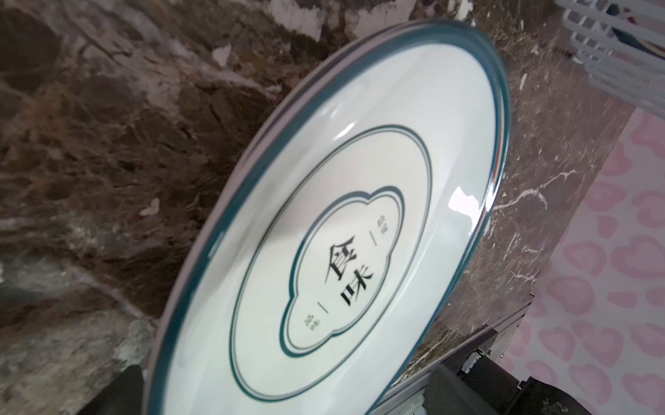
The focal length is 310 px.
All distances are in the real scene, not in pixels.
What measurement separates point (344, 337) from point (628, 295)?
713 millimetres

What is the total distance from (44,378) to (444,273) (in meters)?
0.214

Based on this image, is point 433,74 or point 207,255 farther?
point 433,74

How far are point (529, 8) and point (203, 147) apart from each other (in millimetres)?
224

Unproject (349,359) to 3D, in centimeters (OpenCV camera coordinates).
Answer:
(0.8, 8.6, 19.2)

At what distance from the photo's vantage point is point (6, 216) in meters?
0.070

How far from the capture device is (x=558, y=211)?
53.5 cm

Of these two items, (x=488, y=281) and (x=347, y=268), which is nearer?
(x=347, y=268)

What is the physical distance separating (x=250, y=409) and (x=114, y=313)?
0.237ft

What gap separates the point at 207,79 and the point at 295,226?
5.6cm

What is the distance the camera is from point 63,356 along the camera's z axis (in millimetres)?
94

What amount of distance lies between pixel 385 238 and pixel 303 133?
100mm

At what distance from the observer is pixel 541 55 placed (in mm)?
257

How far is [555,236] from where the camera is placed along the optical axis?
60.3 centimetres

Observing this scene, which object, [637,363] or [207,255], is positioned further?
[637,363]

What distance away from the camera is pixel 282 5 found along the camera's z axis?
0.102 meters

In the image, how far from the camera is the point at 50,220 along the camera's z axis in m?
0.078

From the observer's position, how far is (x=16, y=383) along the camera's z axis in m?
0.087

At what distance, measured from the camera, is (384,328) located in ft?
0.681

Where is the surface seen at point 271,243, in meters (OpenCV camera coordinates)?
(-0.022, 0.012, 0.108)

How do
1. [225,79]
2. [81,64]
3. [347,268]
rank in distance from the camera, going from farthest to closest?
[347,268], [225,79], [81,64]

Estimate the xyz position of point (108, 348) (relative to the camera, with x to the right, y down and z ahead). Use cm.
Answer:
(-8.4, 5.0, 10.5)

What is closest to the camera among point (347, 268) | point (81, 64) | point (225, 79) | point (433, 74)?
point (81, 64)
